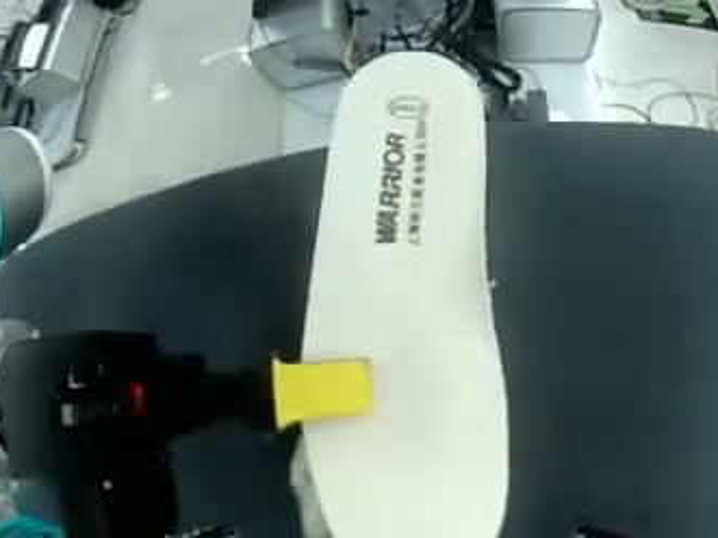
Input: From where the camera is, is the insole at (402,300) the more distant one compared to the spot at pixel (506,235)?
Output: no
